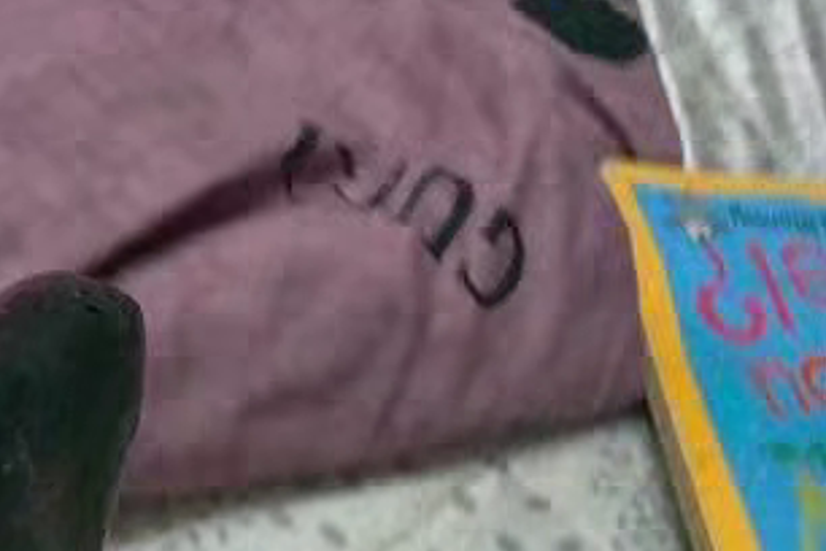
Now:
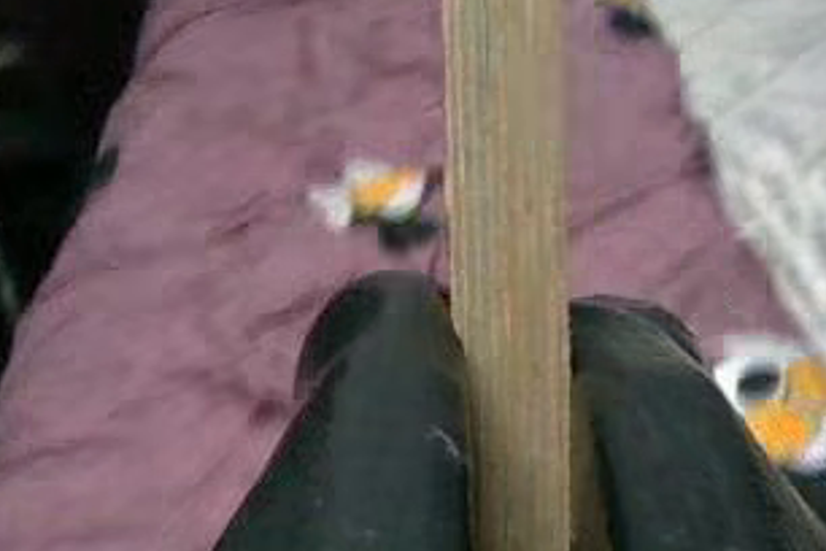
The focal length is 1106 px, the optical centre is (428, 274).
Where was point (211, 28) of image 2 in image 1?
out of view
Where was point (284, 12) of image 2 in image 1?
out of view
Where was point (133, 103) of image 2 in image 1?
out of view
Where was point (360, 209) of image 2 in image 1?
out of view
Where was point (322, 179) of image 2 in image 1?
out of view
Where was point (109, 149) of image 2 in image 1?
out of view
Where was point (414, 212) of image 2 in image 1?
out of view
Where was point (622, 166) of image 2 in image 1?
out of view
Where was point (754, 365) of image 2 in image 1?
out of view
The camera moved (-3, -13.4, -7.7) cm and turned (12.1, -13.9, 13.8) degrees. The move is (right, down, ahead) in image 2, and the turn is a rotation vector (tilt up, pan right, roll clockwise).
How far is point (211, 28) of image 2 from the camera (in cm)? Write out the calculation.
Match in image 1: out of view, so can't triangulate
Depth by eye ≈ 103.0 cm
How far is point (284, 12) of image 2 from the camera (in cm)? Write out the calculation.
Match in image 1: out of view, so can't triangulate
Depth by eye ≈ 102.3 cm
